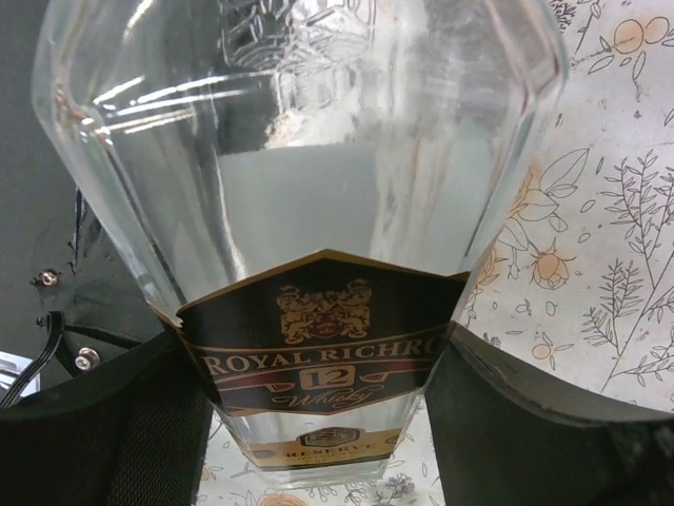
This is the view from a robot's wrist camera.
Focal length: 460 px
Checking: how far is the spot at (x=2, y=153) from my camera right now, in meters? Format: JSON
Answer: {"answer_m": 0.240}
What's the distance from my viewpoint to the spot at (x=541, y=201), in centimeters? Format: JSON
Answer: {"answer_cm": 21.7}
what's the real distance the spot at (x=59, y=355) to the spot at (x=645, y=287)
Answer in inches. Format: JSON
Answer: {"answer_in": 13.1}
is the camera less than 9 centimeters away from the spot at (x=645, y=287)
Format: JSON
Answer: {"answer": false}
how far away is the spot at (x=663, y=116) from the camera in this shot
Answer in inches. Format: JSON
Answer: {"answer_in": 7.8}
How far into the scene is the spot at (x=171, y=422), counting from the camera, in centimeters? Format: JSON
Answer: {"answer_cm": 9.6}
